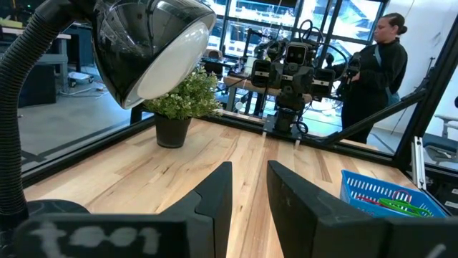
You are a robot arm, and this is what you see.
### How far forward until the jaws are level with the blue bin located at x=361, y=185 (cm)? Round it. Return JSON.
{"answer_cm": 30}

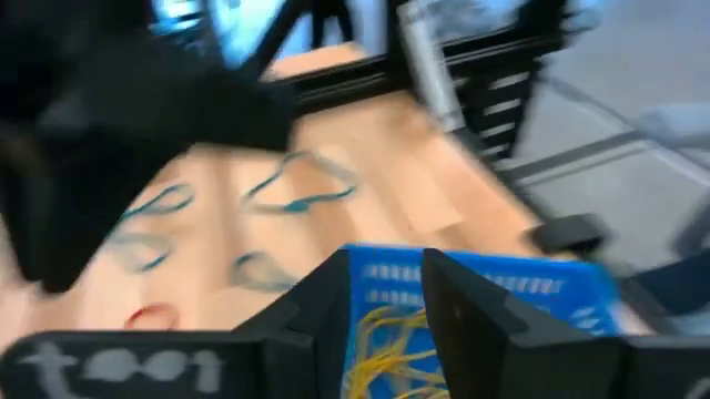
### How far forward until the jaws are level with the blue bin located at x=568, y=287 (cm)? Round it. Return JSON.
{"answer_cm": 8}

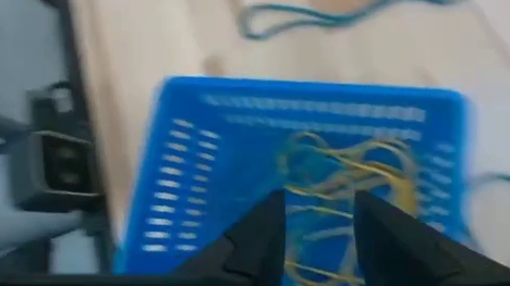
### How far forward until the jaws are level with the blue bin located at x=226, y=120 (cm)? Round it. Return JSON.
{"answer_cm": 12}

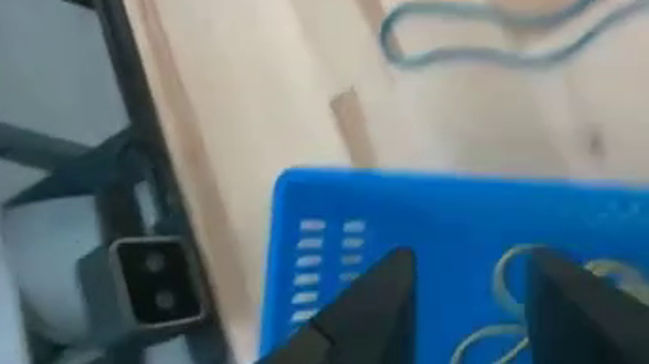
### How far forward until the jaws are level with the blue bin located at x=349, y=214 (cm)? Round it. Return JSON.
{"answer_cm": 14}

